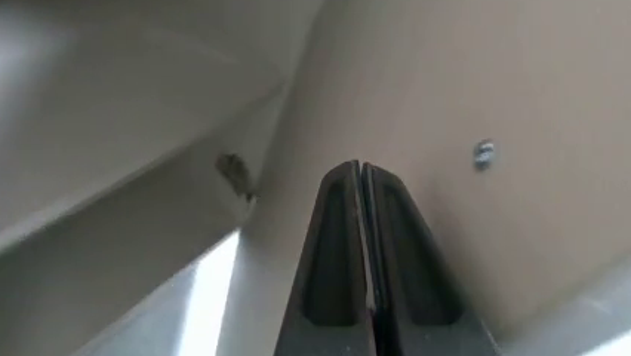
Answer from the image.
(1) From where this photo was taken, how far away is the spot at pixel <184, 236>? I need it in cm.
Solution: About 64.6 cm.
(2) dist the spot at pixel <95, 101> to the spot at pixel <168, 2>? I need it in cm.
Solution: About 19.0 cm.
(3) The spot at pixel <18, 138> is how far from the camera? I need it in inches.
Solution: About 13.6 in.
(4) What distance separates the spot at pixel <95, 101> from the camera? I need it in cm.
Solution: About 39.7 cm.
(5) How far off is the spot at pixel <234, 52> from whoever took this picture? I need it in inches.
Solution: About 20.5 in.
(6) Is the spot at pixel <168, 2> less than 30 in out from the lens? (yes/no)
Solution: Yes.
